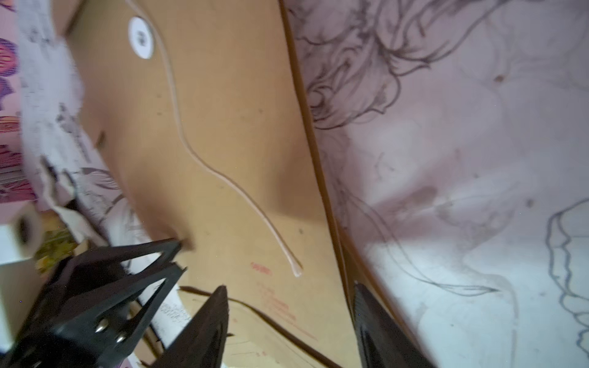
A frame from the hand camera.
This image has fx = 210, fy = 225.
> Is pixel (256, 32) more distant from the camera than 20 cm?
nope
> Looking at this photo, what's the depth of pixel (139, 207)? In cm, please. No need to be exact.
approximately 25 cm
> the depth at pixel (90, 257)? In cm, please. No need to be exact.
approximately 19 cm
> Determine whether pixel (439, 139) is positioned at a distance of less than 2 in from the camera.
nope
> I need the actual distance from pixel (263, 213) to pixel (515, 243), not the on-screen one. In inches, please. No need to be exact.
approximately 5 in
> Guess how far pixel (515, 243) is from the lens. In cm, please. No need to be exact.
approximately 8 cm
